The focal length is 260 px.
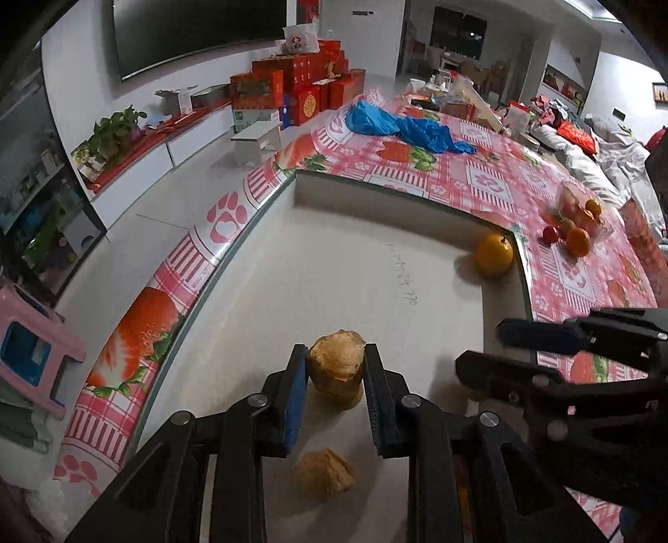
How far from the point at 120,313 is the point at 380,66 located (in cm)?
473.8

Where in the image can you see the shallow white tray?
[292, 259]

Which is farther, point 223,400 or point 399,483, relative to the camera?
point 223,400

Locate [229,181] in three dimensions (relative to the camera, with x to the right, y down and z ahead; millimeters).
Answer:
(-561, -548, 1192)

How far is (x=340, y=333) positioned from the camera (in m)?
0.114

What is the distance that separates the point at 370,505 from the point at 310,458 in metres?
0.049

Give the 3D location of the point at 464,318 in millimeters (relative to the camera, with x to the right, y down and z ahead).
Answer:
(96, 25, 175)

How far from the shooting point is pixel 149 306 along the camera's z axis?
0.136 m

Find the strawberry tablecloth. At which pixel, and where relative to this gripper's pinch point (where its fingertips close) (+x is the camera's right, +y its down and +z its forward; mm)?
(480,167), offset (231, -223, 203)

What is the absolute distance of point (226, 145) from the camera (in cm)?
143.1

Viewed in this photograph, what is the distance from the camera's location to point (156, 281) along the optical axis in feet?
0.461

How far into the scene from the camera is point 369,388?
9.2 centimetres

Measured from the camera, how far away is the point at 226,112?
138.0 centimetres

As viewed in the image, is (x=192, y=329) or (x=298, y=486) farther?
(x=192, y=329)

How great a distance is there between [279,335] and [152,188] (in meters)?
1.535

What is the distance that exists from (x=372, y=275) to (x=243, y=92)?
1.846m

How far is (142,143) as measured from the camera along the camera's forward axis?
957 mm

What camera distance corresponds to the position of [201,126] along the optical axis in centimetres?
123.3

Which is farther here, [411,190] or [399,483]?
[411,190]

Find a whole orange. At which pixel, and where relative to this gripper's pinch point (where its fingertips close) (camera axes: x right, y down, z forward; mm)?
[494, 255], offset (129, -59, 50)
